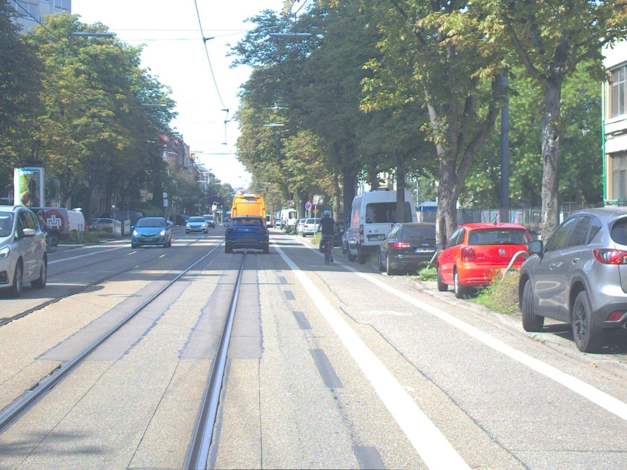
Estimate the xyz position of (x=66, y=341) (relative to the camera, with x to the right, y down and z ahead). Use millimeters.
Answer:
(-2810, 1203, 15226)

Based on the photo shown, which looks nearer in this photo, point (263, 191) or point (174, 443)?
point (174, 443)

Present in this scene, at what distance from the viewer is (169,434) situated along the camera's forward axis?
9.02 meters

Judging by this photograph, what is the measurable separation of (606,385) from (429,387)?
183 cm

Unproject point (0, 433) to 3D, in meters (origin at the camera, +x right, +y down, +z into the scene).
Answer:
(-2.12, 1.34, 9.10)

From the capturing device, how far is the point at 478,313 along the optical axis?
21.0 m

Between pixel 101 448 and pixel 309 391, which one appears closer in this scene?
pixel 101 448

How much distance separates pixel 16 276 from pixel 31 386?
12.2 m

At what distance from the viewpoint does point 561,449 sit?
29.3 feet

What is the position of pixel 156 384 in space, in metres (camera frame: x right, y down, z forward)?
(-1.37, 1.29, 11.72)

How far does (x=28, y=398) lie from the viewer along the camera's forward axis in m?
10.8

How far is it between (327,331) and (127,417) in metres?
7.19

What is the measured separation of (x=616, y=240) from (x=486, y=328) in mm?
3777

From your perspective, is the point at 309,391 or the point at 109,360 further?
the point at 109,360

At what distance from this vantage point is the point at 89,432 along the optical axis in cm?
905

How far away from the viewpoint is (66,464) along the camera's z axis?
26.0 feet

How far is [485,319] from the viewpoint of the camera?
791 inches

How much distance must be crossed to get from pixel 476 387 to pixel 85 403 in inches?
140

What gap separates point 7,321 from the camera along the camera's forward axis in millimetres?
17903

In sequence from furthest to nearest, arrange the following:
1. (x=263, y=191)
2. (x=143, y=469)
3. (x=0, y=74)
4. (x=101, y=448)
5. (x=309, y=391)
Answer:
1. (x=263, y=191)
2. (x=0, y=74)
3. (x=309, y=391)
4. (x=101, y=448)
5. (x=143, y=469)

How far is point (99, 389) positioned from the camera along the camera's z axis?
1126 cm

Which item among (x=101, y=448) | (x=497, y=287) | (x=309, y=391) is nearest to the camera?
(x=101, y=448)

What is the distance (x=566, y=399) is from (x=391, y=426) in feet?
7.17
